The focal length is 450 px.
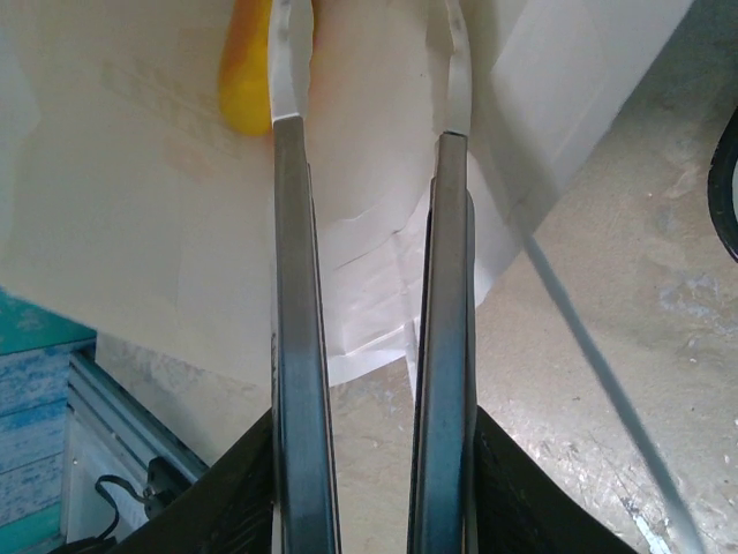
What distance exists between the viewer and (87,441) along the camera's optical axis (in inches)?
21.69

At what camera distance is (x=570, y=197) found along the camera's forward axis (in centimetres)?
20.5

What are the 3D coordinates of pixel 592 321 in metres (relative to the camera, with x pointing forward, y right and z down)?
(0.203, 0.101, 0.021)

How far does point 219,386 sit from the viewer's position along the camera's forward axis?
37.7 centimetres

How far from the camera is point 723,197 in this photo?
15.9 centimetres

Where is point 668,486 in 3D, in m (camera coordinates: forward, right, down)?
(0.189, 0.127, 0.090)

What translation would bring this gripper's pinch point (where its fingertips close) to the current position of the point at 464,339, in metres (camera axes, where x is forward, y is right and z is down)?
(-0.012, 0.016, -0.021)

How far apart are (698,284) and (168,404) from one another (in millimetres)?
425

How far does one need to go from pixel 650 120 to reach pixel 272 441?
194 mm

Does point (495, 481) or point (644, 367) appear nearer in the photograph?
point (495, 481)

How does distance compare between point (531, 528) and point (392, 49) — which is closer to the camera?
point (531, 528)

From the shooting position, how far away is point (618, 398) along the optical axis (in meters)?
0.199

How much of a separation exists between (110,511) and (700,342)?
0.615m

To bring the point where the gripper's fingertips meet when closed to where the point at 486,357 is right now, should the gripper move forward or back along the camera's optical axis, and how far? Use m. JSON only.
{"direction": "forward", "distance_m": 0.139}

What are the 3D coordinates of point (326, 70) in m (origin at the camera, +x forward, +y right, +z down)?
(0.217, -0.020, -0.098)

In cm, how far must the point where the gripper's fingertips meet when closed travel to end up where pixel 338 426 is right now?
21.7

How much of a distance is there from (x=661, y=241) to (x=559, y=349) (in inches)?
2.51

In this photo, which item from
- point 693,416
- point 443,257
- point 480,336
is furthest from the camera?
point 480,336

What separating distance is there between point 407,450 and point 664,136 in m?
0.207

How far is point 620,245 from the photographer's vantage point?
0.636 feet

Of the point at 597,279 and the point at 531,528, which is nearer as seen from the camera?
the point at 531,528

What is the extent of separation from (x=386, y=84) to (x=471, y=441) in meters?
0.173

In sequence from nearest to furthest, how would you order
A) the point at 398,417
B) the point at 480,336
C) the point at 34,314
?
1. the point at 480,336
2. the point at 398,417
3. the point at 34,314

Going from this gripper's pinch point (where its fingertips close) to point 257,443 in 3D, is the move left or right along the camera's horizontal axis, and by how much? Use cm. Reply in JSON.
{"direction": "left", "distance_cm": 2.0}

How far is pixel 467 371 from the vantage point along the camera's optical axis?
8.1 cm

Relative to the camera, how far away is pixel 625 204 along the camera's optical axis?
192 millimetres

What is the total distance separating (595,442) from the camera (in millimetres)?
205
